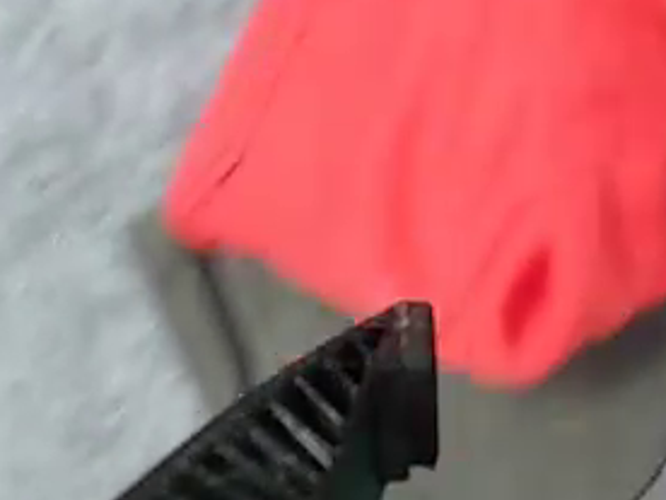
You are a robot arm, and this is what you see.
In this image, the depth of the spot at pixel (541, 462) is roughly 9.9 inches.
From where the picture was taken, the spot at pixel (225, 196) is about 9.9 inches away.
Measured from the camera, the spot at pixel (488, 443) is 9.9 inches away.
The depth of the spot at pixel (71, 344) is 10.5 inches.
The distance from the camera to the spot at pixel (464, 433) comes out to 10.0 inches.
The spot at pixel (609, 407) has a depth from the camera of 9.7 inches.
